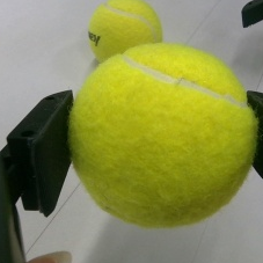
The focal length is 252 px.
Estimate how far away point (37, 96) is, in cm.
21.5
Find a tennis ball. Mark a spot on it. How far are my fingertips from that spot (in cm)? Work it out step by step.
Where the fingertips would meet: pixel (164, 134), depth ≈ 11.2 cm
Tennis ball: pixel (163, 134), depth ≈ 7.6 cm
Ahead = object depth - fingertip depth = 7.6 - 11.2 = -3.6 cm
Right of the fingertips ≈ -0.3 cm
Down from the fingertips ≈ 0.0 cm
Total distance = √(ahead² + right² + down²) = √((-3.6)² + (-0.3)² + 0.0²) = 3.6 cm
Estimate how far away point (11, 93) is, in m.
0.212
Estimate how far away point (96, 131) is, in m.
0.083
